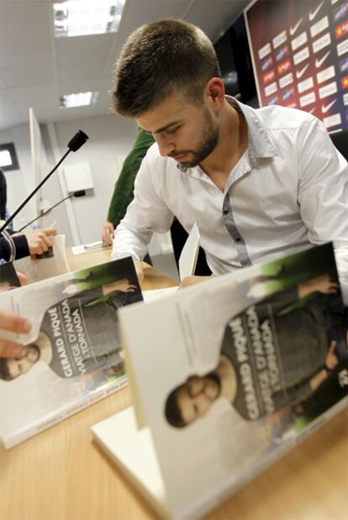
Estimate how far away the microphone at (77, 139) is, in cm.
85.0
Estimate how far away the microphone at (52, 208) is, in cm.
135.0
